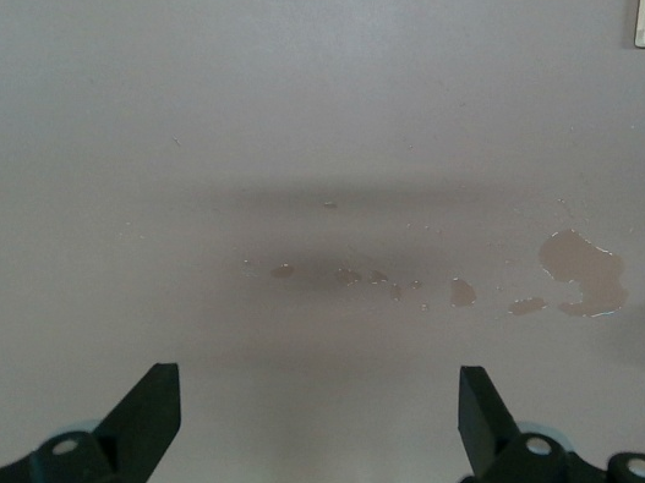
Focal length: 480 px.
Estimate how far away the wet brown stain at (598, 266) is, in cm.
54.3
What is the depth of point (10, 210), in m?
0.53
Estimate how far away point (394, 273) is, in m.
0.55
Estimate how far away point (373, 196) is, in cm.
52.6
